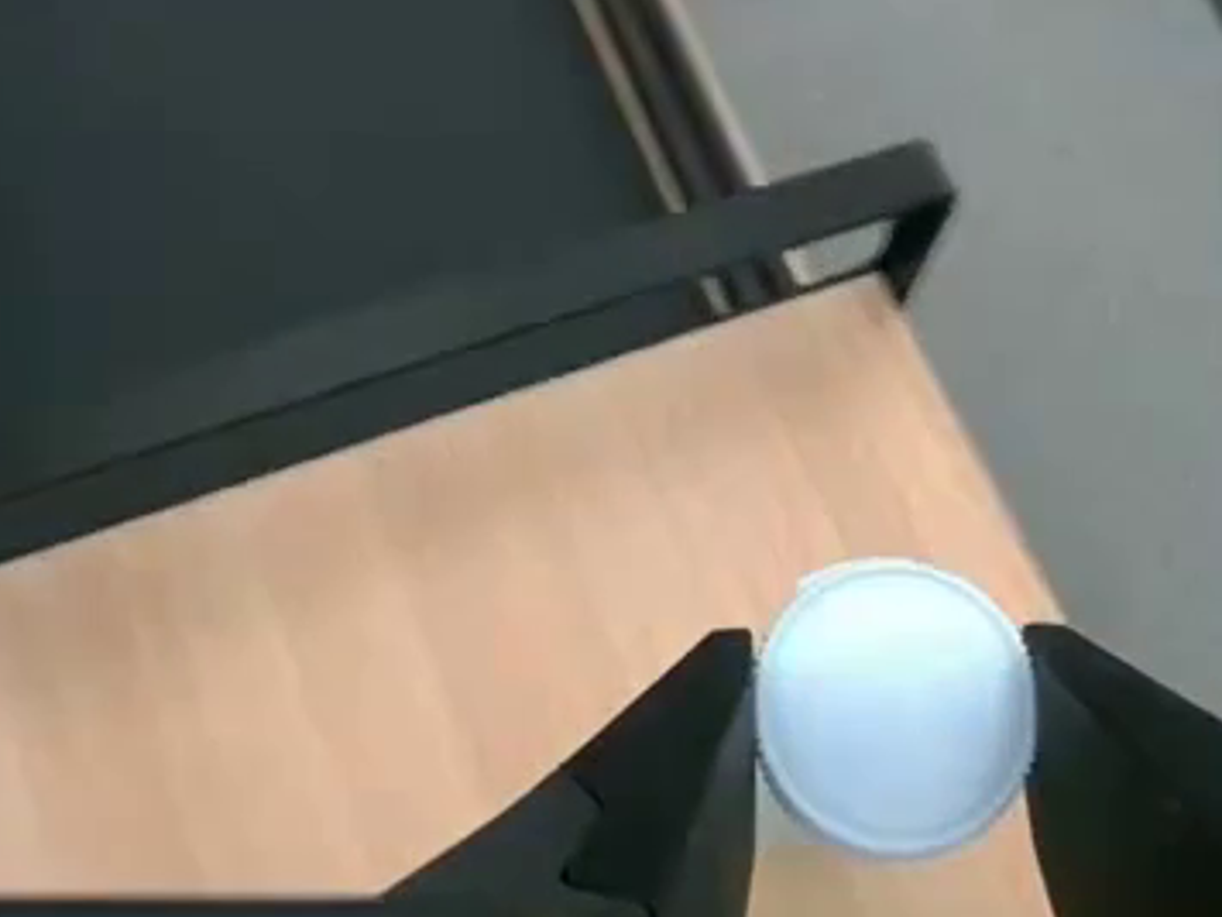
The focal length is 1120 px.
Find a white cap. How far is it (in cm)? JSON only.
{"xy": [894, 709], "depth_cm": 10.1}
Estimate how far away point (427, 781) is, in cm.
15.8
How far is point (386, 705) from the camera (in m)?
0.161
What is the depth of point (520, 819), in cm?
6.7
